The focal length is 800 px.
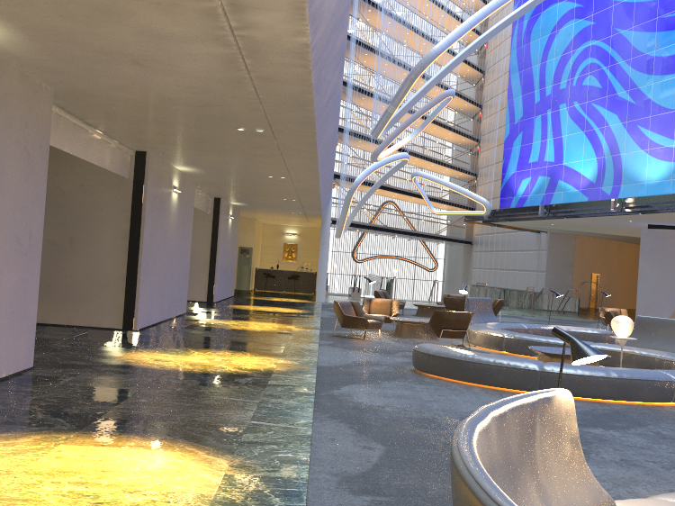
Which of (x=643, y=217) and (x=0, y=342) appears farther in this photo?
(x=643, y=217)

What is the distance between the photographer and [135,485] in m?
5.24

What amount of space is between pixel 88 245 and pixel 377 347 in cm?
585

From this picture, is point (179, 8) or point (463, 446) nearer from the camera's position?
point (463, 446)

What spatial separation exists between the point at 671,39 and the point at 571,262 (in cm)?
1814

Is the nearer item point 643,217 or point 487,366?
point 487,366

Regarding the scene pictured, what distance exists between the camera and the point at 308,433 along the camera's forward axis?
284 inches

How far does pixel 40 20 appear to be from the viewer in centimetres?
686

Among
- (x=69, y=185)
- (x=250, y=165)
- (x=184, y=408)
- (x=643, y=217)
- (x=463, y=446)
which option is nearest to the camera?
(x=463, y=446)

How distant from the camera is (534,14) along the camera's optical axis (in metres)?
39.4

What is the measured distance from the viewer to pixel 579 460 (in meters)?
4.02

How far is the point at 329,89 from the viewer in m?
10.4

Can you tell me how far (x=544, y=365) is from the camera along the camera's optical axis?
34.8 ft

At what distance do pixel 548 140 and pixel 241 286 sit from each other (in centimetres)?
1602

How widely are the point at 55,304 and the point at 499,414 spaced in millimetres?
13345

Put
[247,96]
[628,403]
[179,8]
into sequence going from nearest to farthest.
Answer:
[179,8] < [247,96] < [628,403]

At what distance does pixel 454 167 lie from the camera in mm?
56883

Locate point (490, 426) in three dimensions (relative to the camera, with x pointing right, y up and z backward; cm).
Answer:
(60, -68, -311)

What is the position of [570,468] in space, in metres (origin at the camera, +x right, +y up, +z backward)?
(1.15, -1.07, -3.94)

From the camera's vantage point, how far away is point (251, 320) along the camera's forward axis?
19.7 metres

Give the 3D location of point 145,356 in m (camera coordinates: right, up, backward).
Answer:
(-2.80, -1.52, -11.63)

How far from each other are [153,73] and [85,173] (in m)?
7.23

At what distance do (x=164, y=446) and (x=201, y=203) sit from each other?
18.1m
